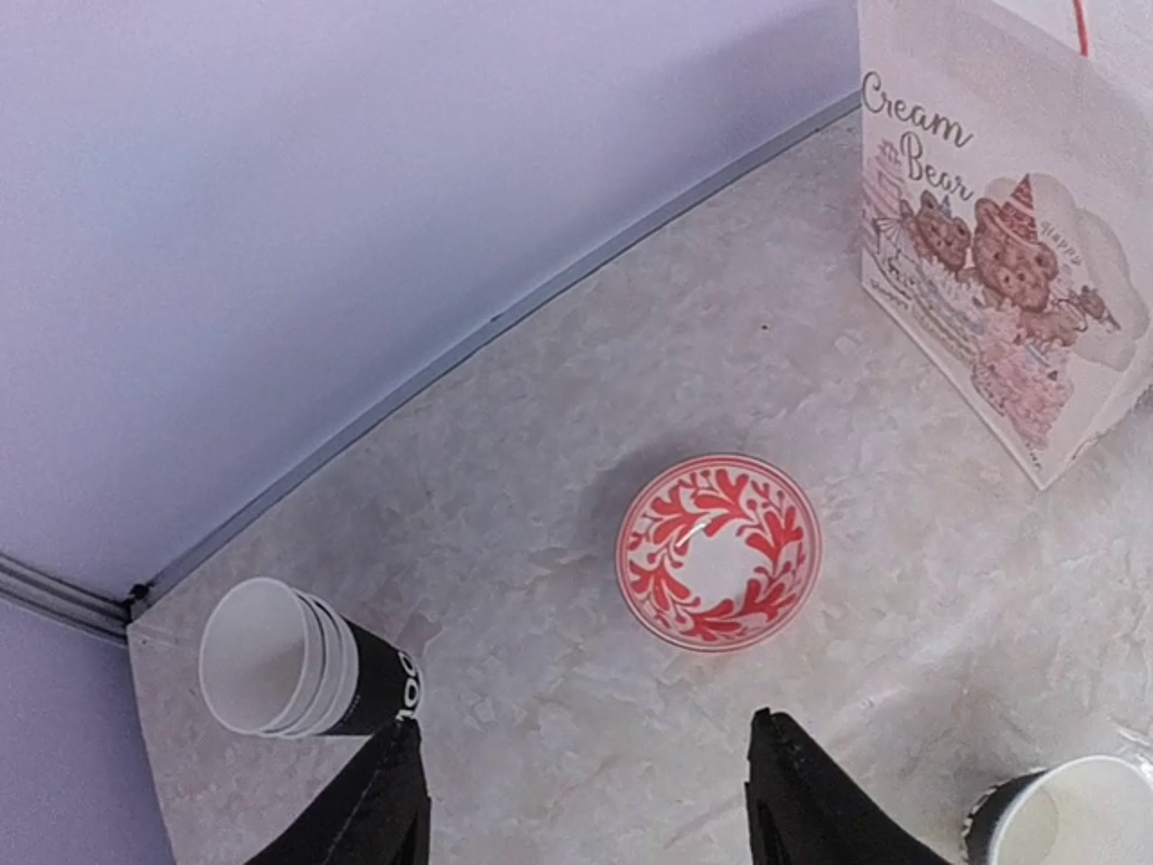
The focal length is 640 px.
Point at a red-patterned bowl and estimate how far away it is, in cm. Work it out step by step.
Pixel: (719, 550)
Opposite edges: (617, 553), (820, 553)
Size in the image = 820 − 617 = 203 px
Physical size ≈ 11.5 cm
Distance from the camera = focal length × physical size ÷ size in the image = 640 × 11.5 ÷ 203 = 36.3 cm
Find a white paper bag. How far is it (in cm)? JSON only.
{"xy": [1000, 217], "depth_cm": 25.7}
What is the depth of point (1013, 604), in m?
0.315
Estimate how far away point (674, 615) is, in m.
0.356
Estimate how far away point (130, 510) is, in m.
0.503
